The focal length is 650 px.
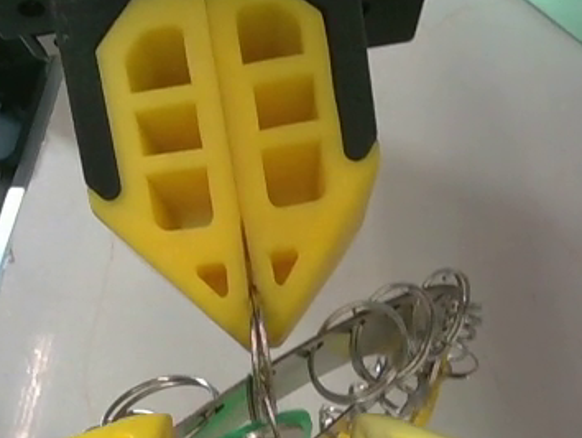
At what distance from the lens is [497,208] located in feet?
1.231

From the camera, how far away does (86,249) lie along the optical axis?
1.123 ft

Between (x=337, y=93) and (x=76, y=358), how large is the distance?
24.4 cm

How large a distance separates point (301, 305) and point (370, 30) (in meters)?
0.082

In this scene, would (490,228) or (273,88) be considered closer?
(273,88)

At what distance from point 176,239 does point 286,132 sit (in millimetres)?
26

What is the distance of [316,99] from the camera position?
0.109 meters

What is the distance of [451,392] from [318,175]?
0.228 meters

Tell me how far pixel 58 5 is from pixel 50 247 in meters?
0.256

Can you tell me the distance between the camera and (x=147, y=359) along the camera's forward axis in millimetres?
309

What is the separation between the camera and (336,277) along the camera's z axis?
0.342 metres

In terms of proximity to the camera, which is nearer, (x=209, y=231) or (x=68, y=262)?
(x=209, y=231)

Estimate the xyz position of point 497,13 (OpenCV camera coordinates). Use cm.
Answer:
(15.0, -15.0, 47.8)

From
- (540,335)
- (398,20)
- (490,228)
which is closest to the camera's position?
(398,20)

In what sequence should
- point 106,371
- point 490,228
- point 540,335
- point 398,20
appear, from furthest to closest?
point 490,228
point 540,335
point 106,371
point 398,20

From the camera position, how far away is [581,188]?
0.388 m

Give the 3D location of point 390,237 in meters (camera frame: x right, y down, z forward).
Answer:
(0.054, 0.010, 0.359)

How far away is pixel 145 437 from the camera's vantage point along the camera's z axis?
0.081 m

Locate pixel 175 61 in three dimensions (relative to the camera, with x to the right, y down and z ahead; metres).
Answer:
(-0.021, -0.028, 0.114)

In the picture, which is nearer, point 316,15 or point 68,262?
point 316,15

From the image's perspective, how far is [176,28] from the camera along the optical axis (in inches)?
4.25

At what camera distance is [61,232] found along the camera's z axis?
347mm

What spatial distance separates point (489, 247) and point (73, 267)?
0.225 m
